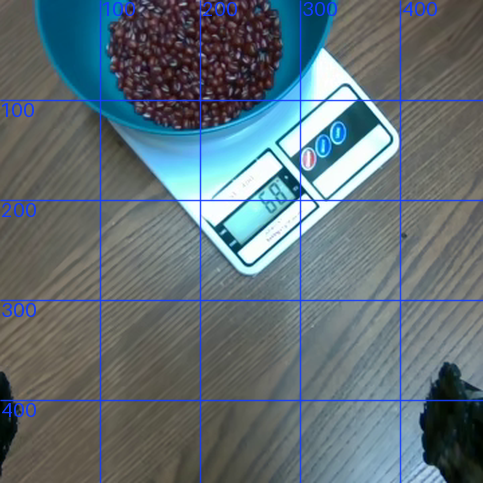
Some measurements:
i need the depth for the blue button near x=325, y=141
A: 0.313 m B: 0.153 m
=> A: 0.313 m
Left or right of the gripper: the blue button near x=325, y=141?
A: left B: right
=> B: right
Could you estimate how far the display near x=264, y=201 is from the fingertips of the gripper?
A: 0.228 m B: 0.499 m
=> A: 0.228 m
